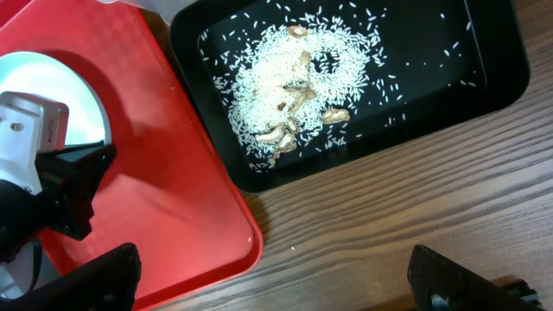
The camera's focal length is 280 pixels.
**Question:** Is the gripper going to be short of the black tray at (484,78) even after moving 10 cm in the direction it points?
**Answer:** Yes.

**Question:** how much up/down does the arm need to go, in the gripper's own frame, to face the black tray at (484,78) straight on
**Answer:** 2.9 cm up.

**Question:** I need to line up with the black tray at (484,78). How far sideways?
**Answer:** 19.5 cm right.

